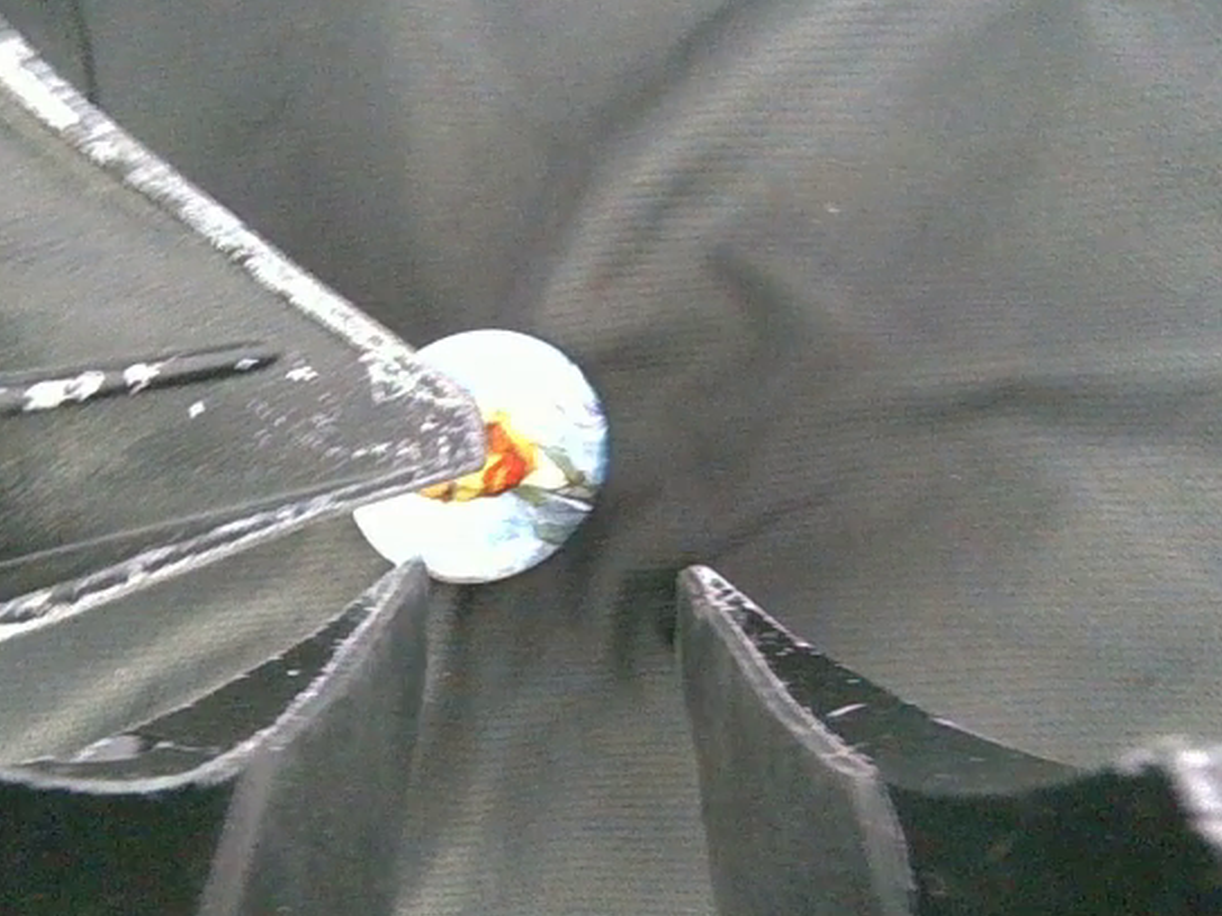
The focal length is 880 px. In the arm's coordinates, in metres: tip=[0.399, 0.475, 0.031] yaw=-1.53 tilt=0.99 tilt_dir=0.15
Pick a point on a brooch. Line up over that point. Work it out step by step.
Brooch: at (514, 469)
Where the gripper would land: (553, 585)
Offset right in the image ~ -0.006 m
Offset up in the image ~ 0.019 m
Image right, in the arm's axes = (cos(yaw), sin(yaw)) = (cos(-1.53), sin(-1.53)) = (0.041, -0.999)
Image up, in the arm's axes = (-sin(yaw), cos(yaw)) = (0.999, 0.041)
Move = offset right * image right + offset up * image up = -0.006 * (0.041, -0.999) + 0.019 * (0.999, 0.041) = (0.019, 0.007) m
Target = tip + move = (0.399, 0.475) + (0.019, 0.007) = (0.418, 0.482) m
Distance to move = sqrt(0.019**2 + 0.007**2) = 0.02025 m
Lined up before the move (within 0.02 m)? 0.02025 >= 0.02, so no
